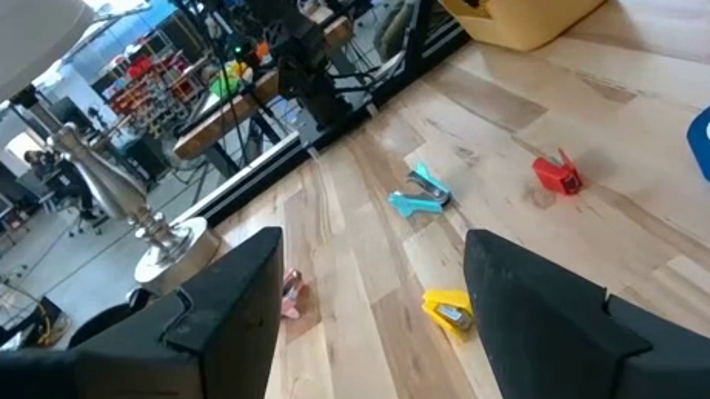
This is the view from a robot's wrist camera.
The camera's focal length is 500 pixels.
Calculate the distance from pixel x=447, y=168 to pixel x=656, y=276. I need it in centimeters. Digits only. 25.6
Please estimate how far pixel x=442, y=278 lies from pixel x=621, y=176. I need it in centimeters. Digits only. 14.4
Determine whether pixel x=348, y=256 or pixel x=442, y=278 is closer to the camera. pixel x=442, y=278
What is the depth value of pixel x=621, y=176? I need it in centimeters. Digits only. 35.4
